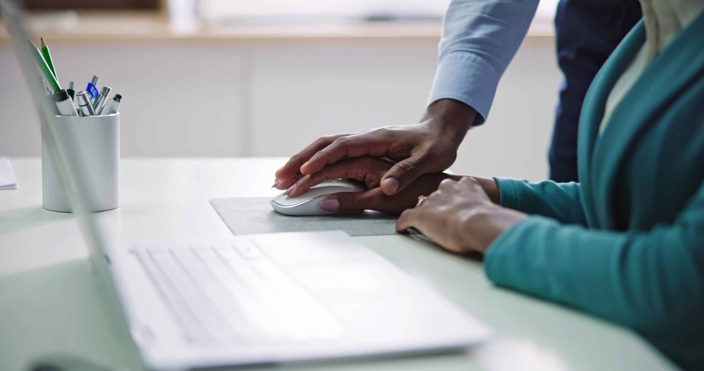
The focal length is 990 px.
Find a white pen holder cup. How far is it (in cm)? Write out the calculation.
Location: (87, 155)
Edge pixels: (70, 211), (91, 116)
Size in pixels = sqrt((91 - 70)**2 + (211 - 116)**2) = 97 px
Actual size ~ 10.3 cm
Distance = focal length * actual size / size in pixels = 990 * 10.3 / 97 = 105.1 cm
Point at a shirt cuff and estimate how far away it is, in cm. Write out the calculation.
Location: (466, 82)
Edge pixels: (437, 68), (493, 95)
Size in pixels = sqrt((493 - 437)**2 + (95 - 68)**2) = 62 px
Actual size ~ 7.7 cm
Distance = focal length * actual size / size in pixels = 990 * 7.7 / 62 = 123.0 cm
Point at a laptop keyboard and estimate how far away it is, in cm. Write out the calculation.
Location: (234, 293)
Edge pixels: (131, 251), (340, 331)
Size in pixels = sqrt((340 - 131)**2 + (331 - 251)**2) = 224 px
Actual size ~ 17.7 cm
Distance = focal length * actual size / size in pixels = 990 * 17.7 / 224 = 78.2 cm
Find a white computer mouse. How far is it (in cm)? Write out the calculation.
Location: (314, 198)
Edge pixels: (274, 209), (363, 184)
Size in pixels = sqrt((363 - 274)**2 + (209 - 184)**2) = 92 px
Actual size ~ 9.9 cm
Distance = focal length * actual size / size in pixels = 990 * 9.9 / 92 = 106.5 cm
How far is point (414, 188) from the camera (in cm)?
109.1
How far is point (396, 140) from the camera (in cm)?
110.9
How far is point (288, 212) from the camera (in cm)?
104.7
